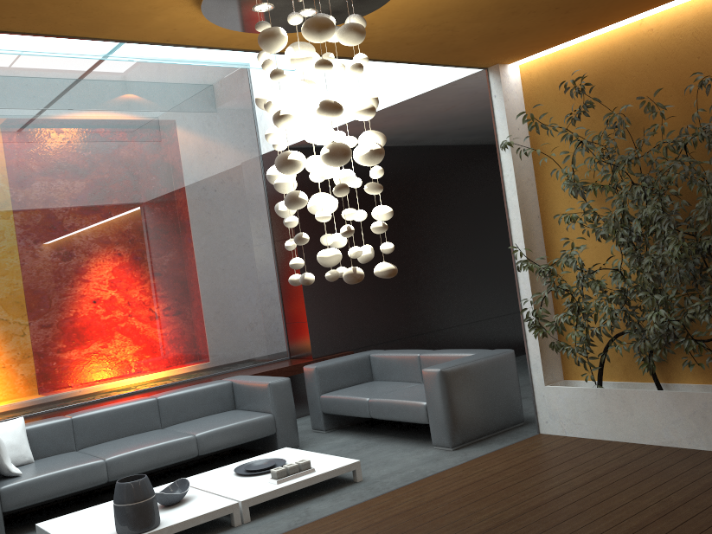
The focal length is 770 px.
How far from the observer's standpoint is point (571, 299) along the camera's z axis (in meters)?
5.77

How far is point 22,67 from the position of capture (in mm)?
7423

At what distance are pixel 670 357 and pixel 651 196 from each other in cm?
122

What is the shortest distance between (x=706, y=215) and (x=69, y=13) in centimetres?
383

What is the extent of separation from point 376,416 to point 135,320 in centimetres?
280

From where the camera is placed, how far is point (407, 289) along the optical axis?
31.4 ft

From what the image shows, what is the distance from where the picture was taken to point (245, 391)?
7.10 m

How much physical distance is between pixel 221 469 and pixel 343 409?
1.52m

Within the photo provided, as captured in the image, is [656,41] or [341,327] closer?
[656,41]

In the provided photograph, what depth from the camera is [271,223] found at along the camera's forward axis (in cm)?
898

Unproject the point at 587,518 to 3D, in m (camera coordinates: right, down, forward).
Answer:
(1.27, 1.37, 4.18)

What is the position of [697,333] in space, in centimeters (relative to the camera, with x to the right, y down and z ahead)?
(222, 43, 498)

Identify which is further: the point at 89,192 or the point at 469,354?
the point at 89,192

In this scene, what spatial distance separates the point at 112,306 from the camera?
7759mm

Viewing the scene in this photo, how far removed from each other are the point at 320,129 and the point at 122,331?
14.7 feet

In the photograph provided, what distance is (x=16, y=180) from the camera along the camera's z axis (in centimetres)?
730

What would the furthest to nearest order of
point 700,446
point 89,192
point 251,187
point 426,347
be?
point 426,347 > point 251,187 > point 89,192 > point 700,446

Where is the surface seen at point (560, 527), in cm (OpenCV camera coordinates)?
(110, 140, 411)

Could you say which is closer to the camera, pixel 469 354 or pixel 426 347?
pixel 469 354

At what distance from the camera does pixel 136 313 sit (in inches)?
311

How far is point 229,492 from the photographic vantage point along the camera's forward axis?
17.3 feet

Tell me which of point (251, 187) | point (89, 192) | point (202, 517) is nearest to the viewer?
point (202, 517)

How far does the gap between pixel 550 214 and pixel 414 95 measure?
1685 mm
